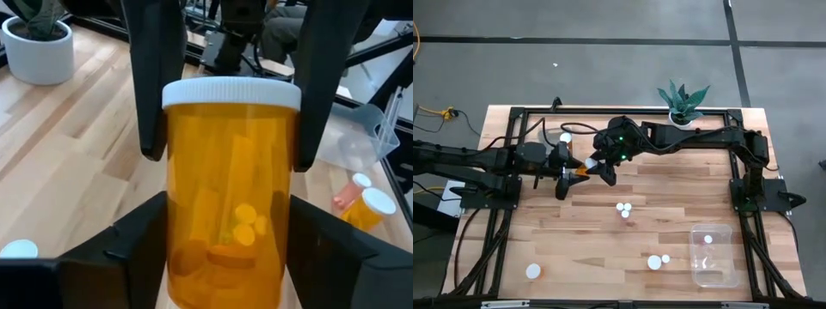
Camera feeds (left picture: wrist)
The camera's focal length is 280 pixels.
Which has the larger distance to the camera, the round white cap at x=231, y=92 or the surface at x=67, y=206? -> The more distant is the surface at x=67, y=206.
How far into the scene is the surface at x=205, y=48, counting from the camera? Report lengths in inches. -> 26.7 inches, roughly.
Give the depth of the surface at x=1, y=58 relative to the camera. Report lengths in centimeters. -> It's roughly 46.0 centimeters from the lens.
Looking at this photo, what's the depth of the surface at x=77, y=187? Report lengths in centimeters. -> Maybe 34.9 centimeters.
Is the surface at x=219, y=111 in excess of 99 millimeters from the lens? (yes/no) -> No
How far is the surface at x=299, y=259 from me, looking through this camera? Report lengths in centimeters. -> I'd estimate 8.3 centimeters.
